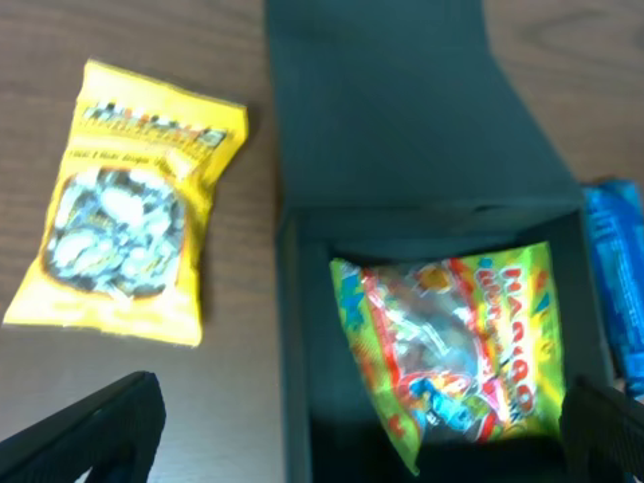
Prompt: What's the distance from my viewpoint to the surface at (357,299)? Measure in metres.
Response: 0.290 m

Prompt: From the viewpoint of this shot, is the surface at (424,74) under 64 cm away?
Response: yes

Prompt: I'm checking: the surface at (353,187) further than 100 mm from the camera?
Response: yes

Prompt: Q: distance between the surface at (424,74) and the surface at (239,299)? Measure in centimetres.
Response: 22.3 cm

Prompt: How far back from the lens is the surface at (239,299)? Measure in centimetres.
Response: 30.4 cm

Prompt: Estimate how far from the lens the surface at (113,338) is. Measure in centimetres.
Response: 28.6 cm

